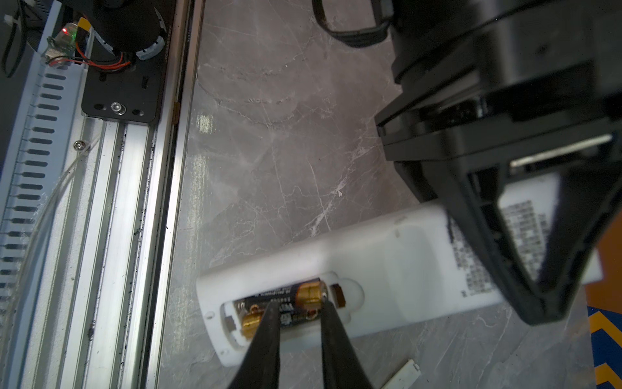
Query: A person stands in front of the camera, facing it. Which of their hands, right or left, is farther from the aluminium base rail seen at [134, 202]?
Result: left
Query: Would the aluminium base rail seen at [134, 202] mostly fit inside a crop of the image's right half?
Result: no
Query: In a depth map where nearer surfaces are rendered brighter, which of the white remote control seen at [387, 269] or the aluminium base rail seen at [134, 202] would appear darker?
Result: the aluminium base rail
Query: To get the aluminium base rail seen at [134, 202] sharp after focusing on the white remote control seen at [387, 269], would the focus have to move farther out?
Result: yes
